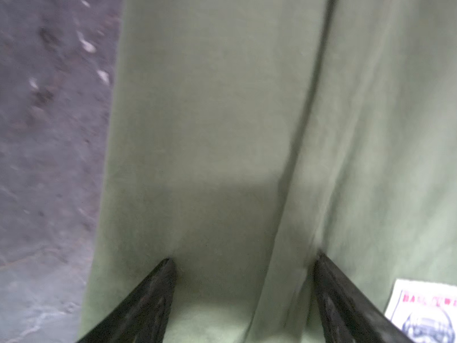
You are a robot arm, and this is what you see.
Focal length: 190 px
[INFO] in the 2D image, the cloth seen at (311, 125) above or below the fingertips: above
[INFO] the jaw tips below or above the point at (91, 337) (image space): above
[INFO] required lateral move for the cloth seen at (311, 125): right
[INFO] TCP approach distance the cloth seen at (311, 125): 2.2 cm
